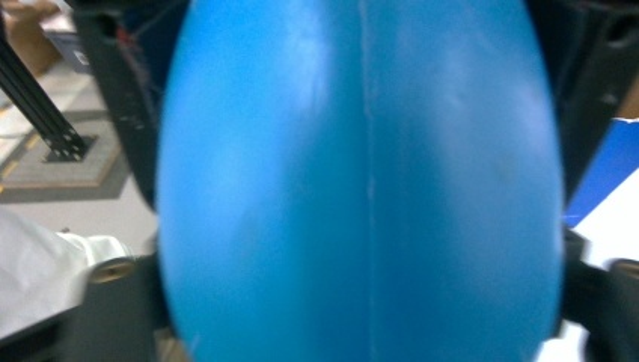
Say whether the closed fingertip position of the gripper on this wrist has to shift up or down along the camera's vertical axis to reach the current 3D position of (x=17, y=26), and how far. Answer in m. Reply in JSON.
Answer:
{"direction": "up", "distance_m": 0.844}

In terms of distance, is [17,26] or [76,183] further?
[17,26]

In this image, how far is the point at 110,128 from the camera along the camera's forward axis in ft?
5.202

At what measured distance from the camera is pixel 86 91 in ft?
6.021

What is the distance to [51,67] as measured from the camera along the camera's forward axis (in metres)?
2.029

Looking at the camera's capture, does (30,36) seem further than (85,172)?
Yes

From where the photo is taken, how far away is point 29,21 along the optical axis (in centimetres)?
184.1

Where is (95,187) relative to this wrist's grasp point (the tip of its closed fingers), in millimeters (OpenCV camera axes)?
(-912, 22, 1205)

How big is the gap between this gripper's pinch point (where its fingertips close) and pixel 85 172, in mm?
1611

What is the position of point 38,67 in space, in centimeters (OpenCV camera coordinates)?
(-162.8, -65.9, 188.8)

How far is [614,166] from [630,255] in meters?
0.135

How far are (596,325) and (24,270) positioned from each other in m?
0.435

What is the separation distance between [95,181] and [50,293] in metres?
1.195

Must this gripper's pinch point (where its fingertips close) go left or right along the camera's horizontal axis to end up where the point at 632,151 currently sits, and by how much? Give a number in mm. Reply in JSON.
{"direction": "right", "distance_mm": 247}

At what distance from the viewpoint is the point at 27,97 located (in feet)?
4.092

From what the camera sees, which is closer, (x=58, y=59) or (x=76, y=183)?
(x=76, y=183)

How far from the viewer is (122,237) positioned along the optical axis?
1.144 m

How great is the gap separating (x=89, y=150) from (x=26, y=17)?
1037mm

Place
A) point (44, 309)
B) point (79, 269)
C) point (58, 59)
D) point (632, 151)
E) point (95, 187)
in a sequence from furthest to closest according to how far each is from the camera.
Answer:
point (58, 59), point (95, 187), point (79, 269), point (44, 309), point (632, 151)

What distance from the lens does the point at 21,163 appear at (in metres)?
1.430

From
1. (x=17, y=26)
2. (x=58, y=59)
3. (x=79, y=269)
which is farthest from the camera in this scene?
(x=58, y=59)

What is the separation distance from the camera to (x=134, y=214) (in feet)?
3.966

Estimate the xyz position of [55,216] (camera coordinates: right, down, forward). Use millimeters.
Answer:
(-997, 135, 1227)

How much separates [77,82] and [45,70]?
301 mm

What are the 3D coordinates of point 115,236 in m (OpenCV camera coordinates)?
(-0.720, 0.196, 1.150)

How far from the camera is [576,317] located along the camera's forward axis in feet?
0.249

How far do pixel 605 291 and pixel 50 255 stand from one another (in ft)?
1.496
